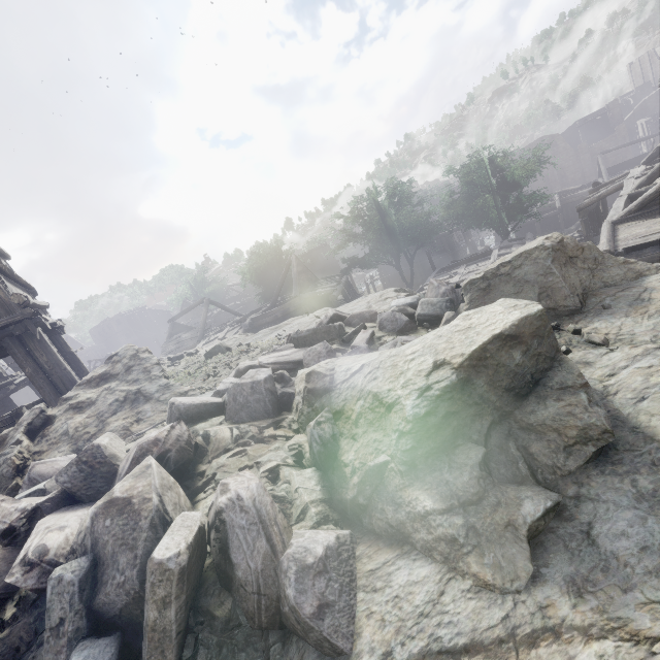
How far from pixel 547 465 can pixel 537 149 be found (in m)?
34.4

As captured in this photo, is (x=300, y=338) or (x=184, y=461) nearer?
(x=184, y=461)

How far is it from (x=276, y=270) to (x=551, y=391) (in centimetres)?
4203

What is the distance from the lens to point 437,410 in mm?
1624

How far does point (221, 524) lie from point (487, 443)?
4.56 feet

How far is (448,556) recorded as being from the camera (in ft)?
4.37

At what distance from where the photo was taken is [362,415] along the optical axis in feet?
6.68

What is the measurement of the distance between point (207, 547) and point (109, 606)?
44 cm

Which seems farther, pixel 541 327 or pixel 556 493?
pixel 541 327

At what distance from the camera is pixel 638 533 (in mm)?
1138

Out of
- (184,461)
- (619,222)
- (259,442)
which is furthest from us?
(619,222)

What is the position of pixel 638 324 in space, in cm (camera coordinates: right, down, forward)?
(215, -4, 229)

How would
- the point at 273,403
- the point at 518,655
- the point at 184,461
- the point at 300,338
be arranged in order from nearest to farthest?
the point at 518,655
the point at 184,461
the point at 273,403
the point at 300,338

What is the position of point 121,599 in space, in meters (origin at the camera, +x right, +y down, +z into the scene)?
(-0.92, 1.19, 1.46)

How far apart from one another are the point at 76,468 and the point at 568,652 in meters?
2.87

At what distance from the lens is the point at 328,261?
157 feet

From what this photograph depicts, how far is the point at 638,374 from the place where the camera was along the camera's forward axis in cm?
187

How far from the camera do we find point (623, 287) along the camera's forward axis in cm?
276

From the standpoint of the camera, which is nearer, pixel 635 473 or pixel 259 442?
pixel 635 473

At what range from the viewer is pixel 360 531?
66.6 inches

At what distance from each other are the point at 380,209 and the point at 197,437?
3374 cm

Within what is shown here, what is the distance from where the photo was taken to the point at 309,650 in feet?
4.18

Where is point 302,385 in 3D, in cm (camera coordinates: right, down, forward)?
(-24, 49, 293)
